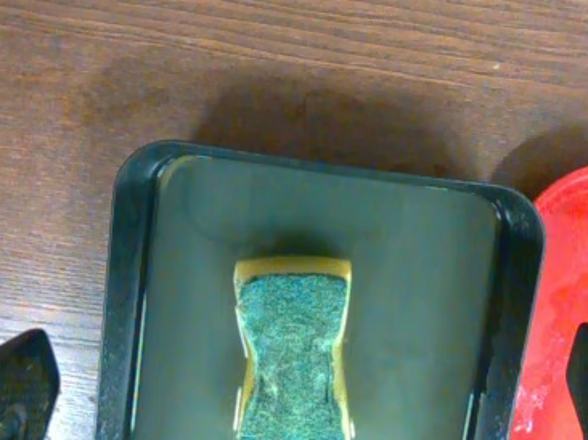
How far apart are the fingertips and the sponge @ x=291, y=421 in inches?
Around 6.8 in to the sponge.
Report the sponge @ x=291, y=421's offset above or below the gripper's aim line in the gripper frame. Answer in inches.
It's 5.6 in down.
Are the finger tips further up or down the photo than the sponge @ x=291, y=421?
In the photo, the finger tips appear further up.
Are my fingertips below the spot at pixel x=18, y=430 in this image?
No.
